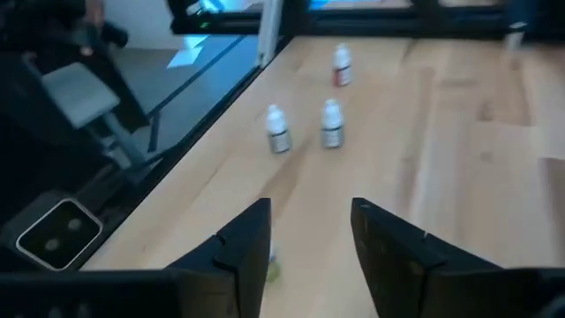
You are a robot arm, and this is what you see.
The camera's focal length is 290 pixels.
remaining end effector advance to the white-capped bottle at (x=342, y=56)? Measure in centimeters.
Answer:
~26.2 cm
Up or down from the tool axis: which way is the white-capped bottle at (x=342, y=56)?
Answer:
up
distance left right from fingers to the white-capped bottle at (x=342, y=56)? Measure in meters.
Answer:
right: 0.052 m
